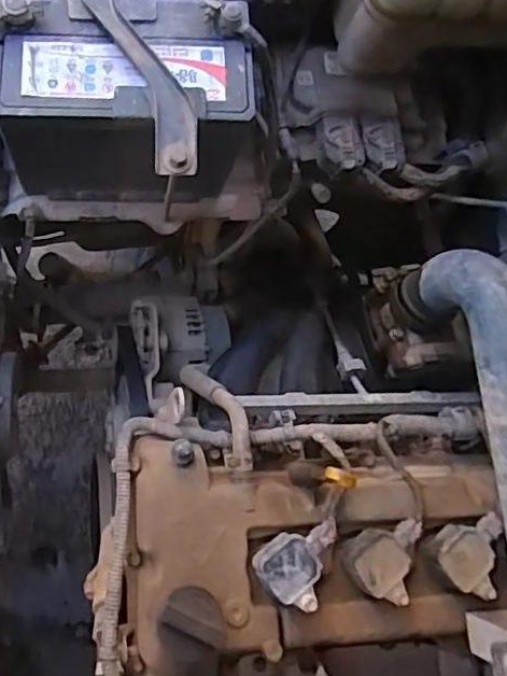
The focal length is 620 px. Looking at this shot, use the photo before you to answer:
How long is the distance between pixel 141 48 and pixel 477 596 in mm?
568

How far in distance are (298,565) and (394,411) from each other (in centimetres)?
20.1

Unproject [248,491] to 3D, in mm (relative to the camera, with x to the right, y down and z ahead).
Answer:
(-11, 132, 596)

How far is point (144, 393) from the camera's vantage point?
0.786 meters

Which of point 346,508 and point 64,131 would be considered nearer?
point 64,131

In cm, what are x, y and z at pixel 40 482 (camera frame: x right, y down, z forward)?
(-46.8, 30.5, 134.8)

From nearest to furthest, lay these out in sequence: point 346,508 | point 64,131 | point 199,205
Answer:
1. point 64,131
2. point 346,508
3. point 199,205

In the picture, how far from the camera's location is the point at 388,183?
0.722m

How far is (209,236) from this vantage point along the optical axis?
3.138 ft

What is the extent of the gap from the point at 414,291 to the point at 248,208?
19.9cm

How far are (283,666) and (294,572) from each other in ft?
0.513

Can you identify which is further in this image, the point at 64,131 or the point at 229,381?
the point at 229,381

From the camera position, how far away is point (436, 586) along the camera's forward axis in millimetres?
651

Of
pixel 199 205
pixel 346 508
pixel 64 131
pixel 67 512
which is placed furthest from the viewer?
pixel 67 512

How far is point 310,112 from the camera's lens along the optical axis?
27.94 inches

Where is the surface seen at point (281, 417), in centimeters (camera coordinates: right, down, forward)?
(2.1, 7.1, 64.3)

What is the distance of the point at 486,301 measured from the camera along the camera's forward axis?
0.602 meters

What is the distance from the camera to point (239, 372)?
74.9 centimetres

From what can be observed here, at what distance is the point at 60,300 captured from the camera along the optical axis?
97.5 centimetres

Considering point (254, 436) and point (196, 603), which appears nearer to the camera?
point (196, 603)

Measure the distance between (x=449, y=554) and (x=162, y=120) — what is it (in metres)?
0.458

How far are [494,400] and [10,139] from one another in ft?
1.580

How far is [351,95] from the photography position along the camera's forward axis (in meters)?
0.722
